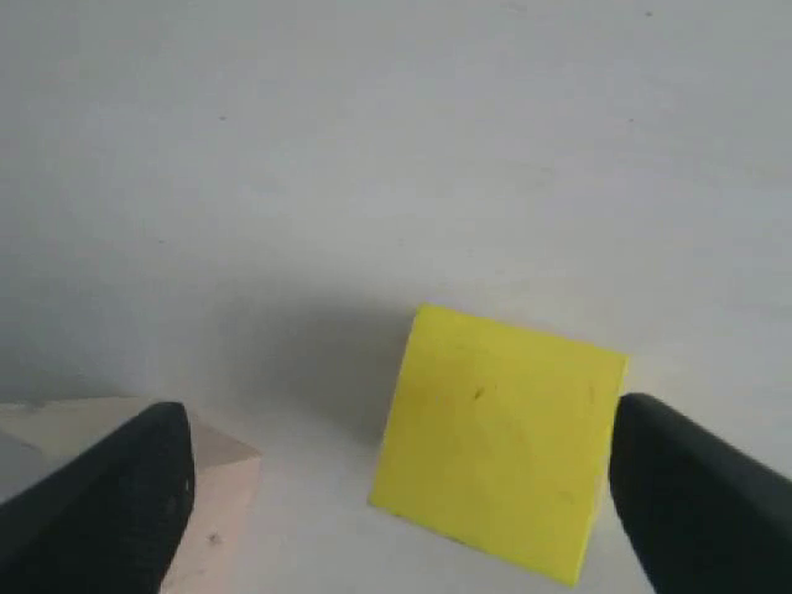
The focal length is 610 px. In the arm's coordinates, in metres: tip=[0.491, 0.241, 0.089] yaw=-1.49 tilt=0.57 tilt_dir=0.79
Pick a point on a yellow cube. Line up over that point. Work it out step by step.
Yellow cube: pixel (494, 441)
Where the gripper would land: (465, 408)
Error right in the image ≈ 0.007 m
Error up in the image ≈ -0.008 m
Image right, in the arm's axes = (cos(yaw), sin(yaw)) = (cos(-1.49), sin(-1.49)) = (0.081, -0.997)
Image up, in the arm's axes = (-sin(yaw), cos(yaw)) = (0.997, 0.081)
Move = error right * image right + error up * image up = 0.007 * (0.081, -0.997) + (-0.008) * (0.997, 0.081) = (-0.007, -0.008) m
Target = tip + move = (0.491, 0.241) + (-0.007, -0.008) = (0.484, 0.233) m
Distance to move = sqrt((-0.007)^2 + (-0.008)^2) = 0.011 m
Lined up before moving (within 0.02 m)? 0.011 < 0.02, so yes
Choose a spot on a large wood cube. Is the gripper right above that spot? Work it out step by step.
Large wood cube: pixel (218, 495)
Where the gripper would land: (465, 408)
Error right in the image ≈ -0.106 m
Error up in the image ≈ -0.046 m
Image right, in the arm's axes = (cos(yaw), sin(yaw)) = (cos(-1.49), sin(-1.49)) = (0.081, -0.997)
Image up, in the arm's axes = (-sin(yaw), cos(yaw)) = (0.997, 0.081)
Move = error right * image right + error up * image up = -0.106 * (0.081, -0.997) + (-0.046) * (0.997, 0.081) = (-0.054, 0.102) m
Target = tip + move = (0.491, 0.241) + (-0.054, 0.102) = (0.437, 0.343) m
Distance to move = sqrt((-0.054)^2 + 0.102^2) = 0.115 m
Lined up (within 0.02 m)? 0.115 >= 0.02, so no
